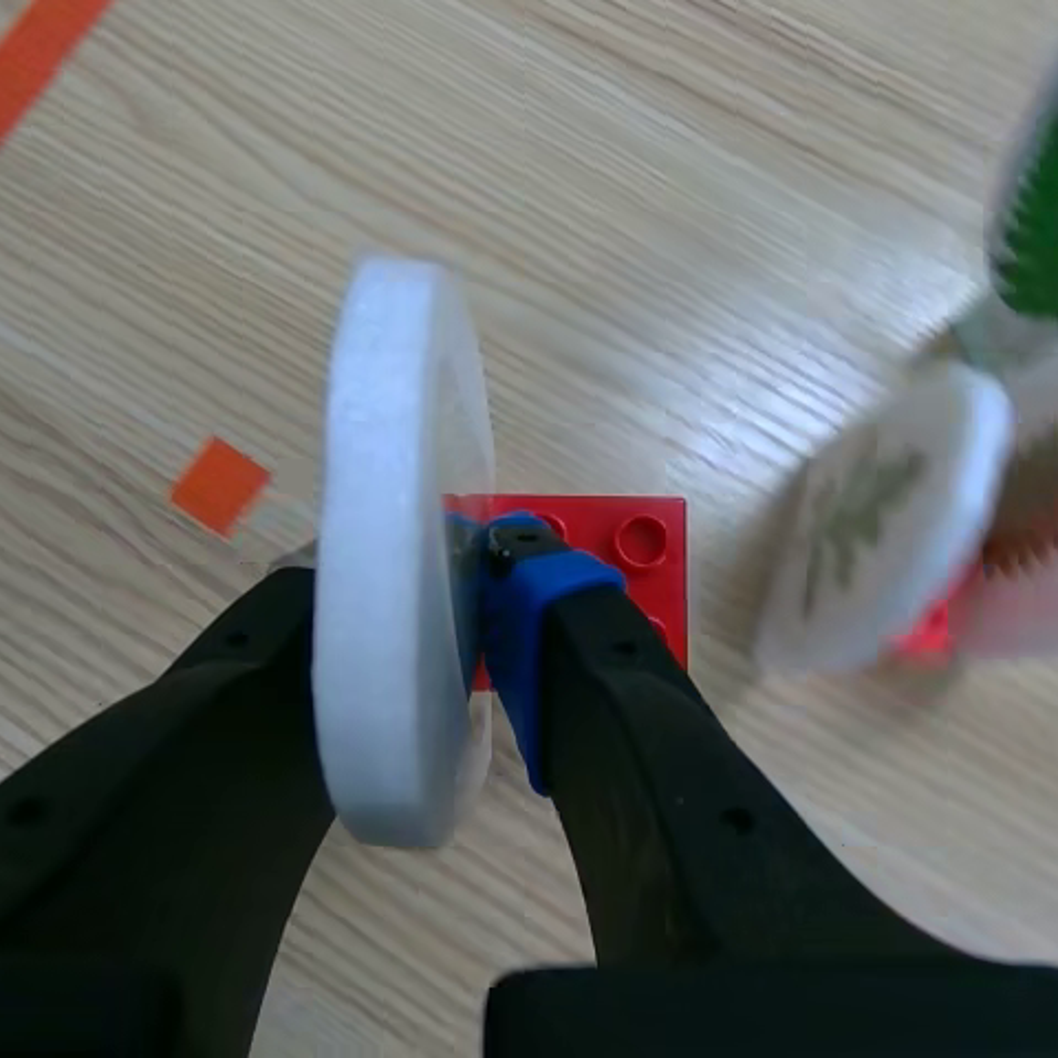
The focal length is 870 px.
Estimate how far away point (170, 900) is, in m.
0.074
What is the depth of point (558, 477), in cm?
22.0
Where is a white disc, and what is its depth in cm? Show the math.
Pixel: (408, 446)
Opposite edges: (398, 845), (408, 261)
Size in the image = √((408 − 398)² + (845 − 261)²) = 584 px
Actual size ≈ 6.0 cm
Depth = focal length × actual size / size in the image = 870 × 6.0 / 584 = 8.9 cm
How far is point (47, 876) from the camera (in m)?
0.059
